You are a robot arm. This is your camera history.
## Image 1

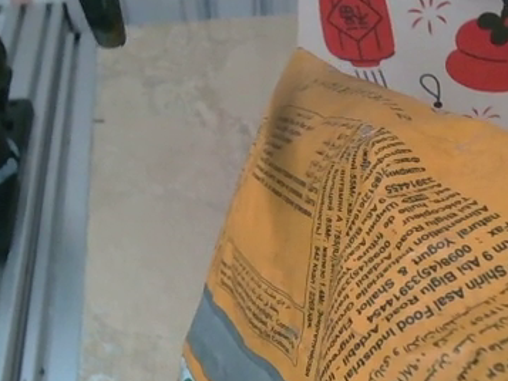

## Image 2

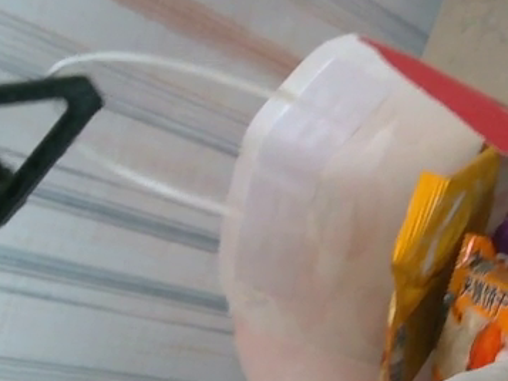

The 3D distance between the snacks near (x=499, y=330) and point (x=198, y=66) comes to 500 mm.
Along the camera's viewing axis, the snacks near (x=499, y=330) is 198 mm out.
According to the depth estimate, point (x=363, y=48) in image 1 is 329 mm from the camera.
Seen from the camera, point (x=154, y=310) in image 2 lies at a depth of 665 mm.
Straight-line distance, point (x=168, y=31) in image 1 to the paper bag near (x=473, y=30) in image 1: 472 mm.
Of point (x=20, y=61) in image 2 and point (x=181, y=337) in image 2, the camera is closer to point (x=20, y=61) in image 2.
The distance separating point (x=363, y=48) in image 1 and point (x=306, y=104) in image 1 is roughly 225 mm.
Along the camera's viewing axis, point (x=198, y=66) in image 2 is 636 mm out.
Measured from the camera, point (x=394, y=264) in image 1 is 71 mm away.
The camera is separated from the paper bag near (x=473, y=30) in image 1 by 295 mm.
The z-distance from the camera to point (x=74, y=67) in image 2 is 591 mm.
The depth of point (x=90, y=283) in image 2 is 632 mm.
